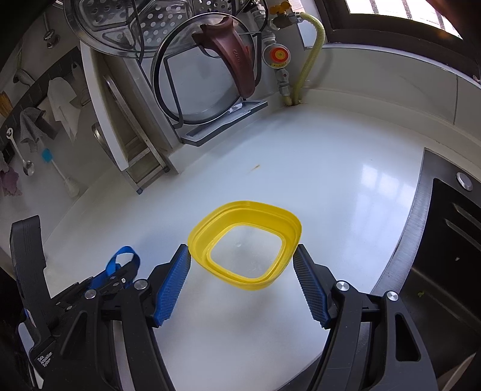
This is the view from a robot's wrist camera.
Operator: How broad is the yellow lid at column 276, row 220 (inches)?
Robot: Approximately 3 inches.
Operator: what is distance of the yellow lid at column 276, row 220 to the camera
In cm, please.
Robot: Approximately 14 centimeters.
